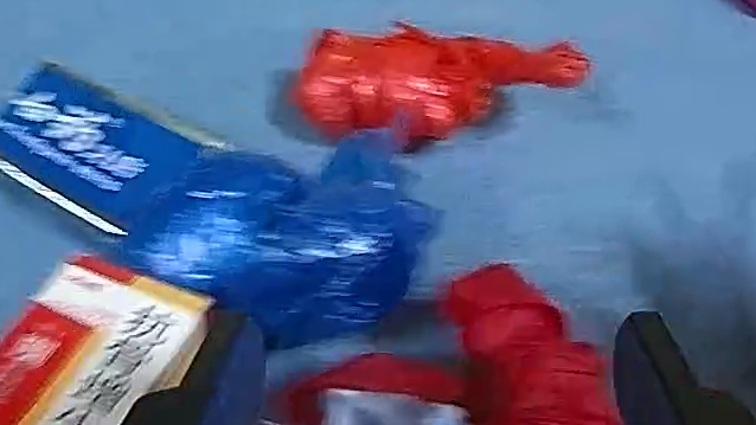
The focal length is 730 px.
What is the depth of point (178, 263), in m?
0.205
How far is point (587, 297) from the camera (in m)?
0.273
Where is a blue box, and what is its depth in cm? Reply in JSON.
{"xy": [79, 146], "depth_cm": 25.3}
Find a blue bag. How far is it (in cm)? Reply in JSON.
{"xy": [293, 240], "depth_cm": 20.5}
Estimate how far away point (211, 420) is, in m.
0.089
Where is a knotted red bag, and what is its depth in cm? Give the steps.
Location: (423, 81)
Endpoints: (433, 141), (445, 37)
Apparent span = sqrt((445 - 433)^2 + (141 - 37)^2) = 105 px
Actual span ≈ 4.6 cm
Depth = focal length * actual span / apparent span = 730 * 4.6 / 105 = 32.0 cm
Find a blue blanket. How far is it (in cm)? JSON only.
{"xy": [671, 181], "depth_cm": 33.6}
